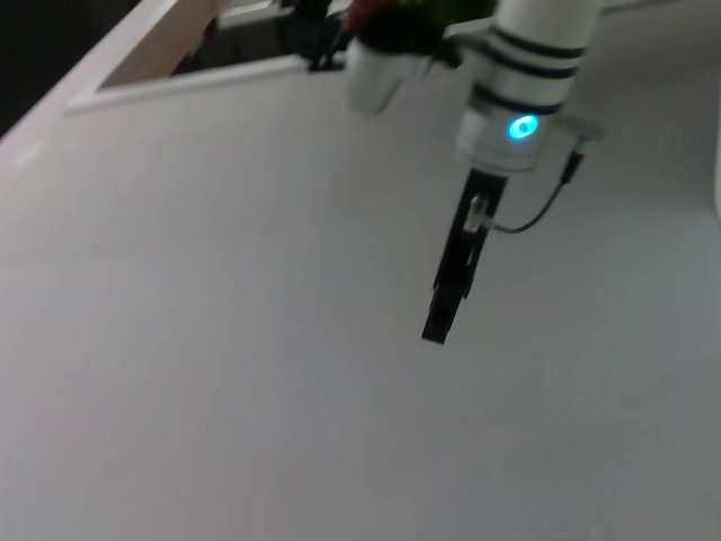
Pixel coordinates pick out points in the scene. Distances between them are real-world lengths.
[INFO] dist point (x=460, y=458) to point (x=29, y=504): 34 cm
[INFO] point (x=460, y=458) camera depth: 47 cm
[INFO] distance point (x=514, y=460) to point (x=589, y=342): 11 cm
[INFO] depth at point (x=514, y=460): 46 cm
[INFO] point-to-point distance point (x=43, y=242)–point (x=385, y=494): 55 cm
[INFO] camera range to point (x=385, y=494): 47 cm
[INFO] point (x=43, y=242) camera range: 81 cm
